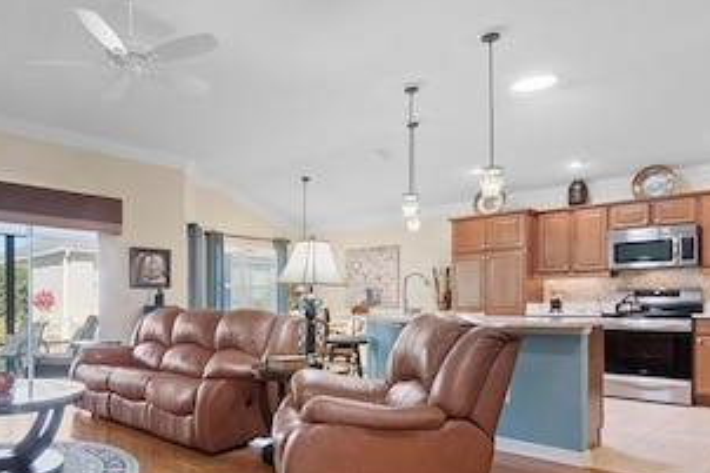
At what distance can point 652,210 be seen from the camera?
7039mm

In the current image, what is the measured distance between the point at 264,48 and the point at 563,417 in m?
3.30

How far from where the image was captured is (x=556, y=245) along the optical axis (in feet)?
24.6

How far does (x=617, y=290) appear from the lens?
24.1 ft

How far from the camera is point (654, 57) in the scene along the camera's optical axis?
5.27 metres

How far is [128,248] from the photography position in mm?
6057

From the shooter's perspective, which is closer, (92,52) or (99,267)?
(92,52)

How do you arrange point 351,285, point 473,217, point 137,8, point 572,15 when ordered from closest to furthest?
1. point 137,8
2. point 572,15
3. point 473,217
4. point 351,285

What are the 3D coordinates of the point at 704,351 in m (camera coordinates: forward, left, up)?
(6.00, -3.07, -1.17)

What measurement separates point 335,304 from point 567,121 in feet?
15.3

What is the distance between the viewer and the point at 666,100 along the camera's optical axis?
19.6 ft

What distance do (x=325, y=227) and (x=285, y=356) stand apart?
641cm

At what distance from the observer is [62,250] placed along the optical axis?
5.64 m

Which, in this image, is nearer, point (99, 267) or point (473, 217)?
point (99, 267)

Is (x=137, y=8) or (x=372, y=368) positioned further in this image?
(x=372, y=368)

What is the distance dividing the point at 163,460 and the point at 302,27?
10.1 ft

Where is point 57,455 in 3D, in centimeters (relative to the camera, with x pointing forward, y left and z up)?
(298, 189, -138)

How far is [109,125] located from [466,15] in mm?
3446

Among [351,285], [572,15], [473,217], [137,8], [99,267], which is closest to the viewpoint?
[137,8]

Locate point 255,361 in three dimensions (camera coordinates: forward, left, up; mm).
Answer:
(3743, 729, -887)

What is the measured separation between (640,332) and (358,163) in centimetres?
357

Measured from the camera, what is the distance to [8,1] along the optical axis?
328 cm

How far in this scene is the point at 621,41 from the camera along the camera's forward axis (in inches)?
193
